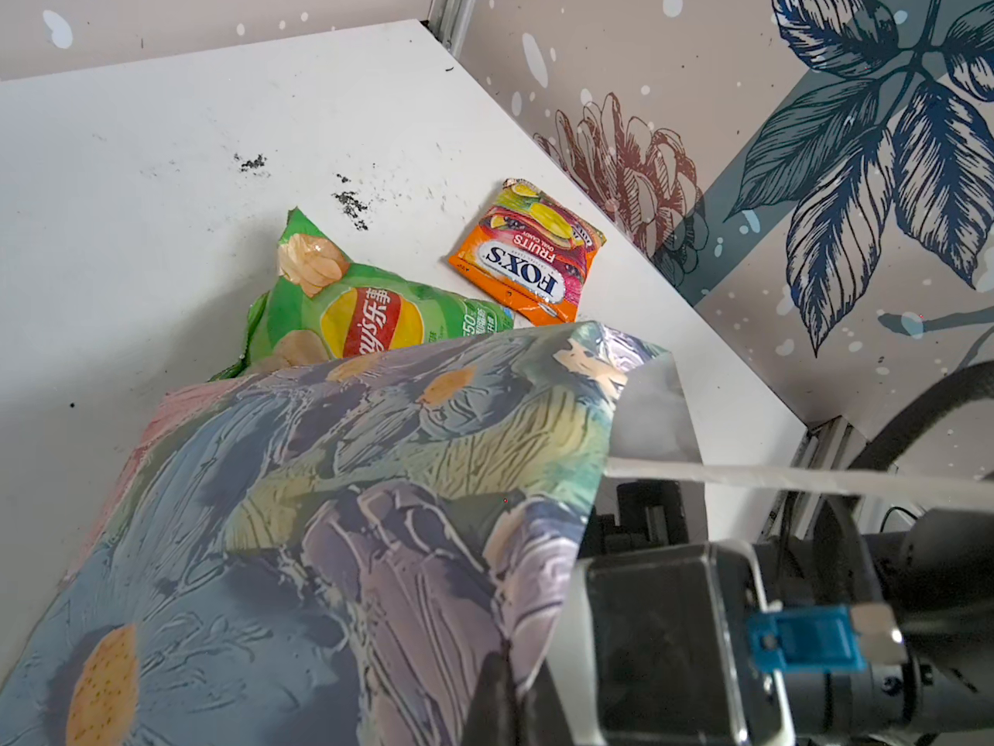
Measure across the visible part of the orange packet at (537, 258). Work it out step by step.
True span: about 12.6 cm
Opposite edges: (480, 218), (582, 290)
Span in pixels = sqrt((582 - 480)^2 + (290 - 218)^2) = 125 px
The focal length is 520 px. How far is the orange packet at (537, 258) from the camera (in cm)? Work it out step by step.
Distance from the camera = focal length * true span / span in pixels = 520 * 12.6 / 125 = 52.4 cm
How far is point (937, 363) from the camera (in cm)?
55.3
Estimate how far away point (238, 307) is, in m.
0.410
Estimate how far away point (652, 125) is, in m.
0.632
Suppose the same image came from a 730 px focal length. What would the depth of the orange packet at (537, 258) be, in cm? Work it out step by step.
Distance from the camera = focal length * true span / span in pixels = 730 * 12.6 / 125 = 73.6 cm
